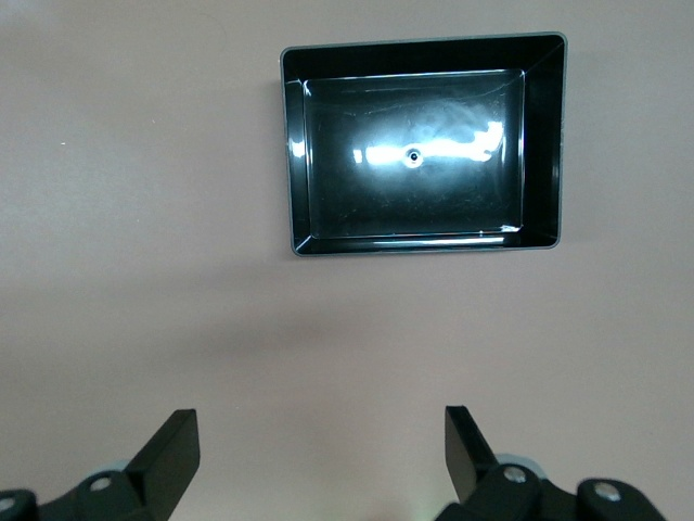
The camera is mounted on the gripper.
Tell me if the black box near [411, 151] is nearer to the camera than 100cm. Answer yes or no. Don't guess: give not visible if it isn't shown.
yes
